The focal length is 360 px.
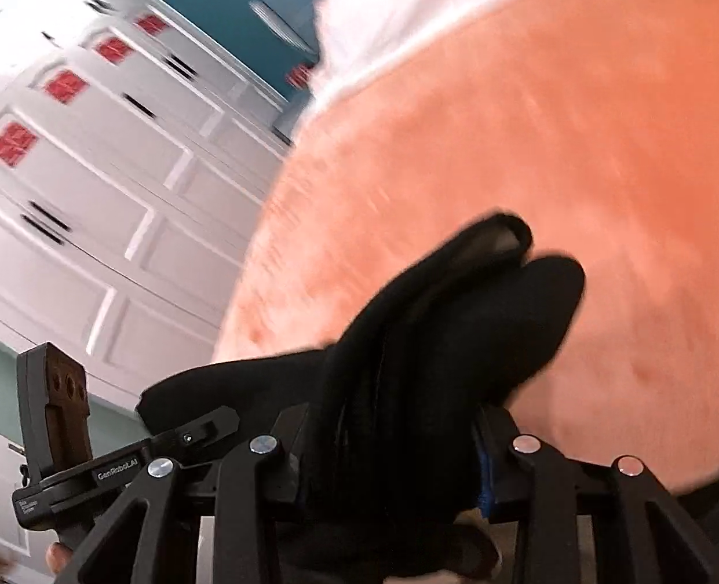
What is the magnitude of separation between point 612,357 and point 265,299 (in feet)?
2.204

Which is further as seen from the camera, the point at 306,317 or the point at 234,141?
the point at 234,141

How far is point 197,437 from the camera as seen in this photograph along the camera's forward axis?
183 millimetres

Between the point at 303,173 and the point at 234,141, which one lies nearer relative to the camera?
the point at 303,173

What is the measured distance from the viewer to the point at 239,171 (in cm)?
175.7

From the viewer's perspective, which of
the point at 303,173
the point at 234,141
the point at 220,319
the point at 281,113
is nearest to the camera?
the point at 303,173

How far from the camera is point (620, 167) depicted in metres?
0.303

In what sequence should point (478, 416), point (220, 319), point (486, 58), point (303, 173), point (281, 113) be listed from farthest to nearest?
point (281, 113) > point (220, 319) > point (303, 173) > point (486, 58) > point (478, 416)

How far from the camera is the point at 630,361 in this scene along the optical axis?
22.7cm

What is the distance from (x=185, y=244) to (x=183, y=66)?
1135 mm

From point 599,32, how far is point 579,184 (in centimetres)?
40.6

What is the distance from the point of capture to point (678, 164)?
0.246 metres

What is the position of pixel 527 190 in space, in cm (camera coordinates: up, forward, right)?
(12.4, 38.9, 20.3)

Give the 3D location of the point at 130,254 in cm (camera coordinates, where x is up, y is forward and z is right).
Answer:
(14.2, 121.6, -92.4)

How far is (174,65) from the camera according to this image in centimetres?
154.9

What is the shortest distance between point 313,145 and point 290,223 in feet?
1.232

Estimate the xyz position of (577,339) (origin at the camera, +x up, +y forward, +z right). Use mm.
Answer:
(-43, 272, 192)

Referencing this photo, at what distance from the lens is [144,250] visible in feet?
4.163

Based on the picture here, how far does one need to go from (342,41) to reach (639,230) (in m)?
1.346

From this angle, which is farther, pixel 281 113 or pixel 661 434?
pixel 281 113

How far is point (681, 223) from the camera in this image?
0.228 metres

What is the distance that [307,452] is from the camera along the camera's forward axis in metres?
0.079

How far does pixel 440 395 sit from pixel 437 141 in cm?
58.9
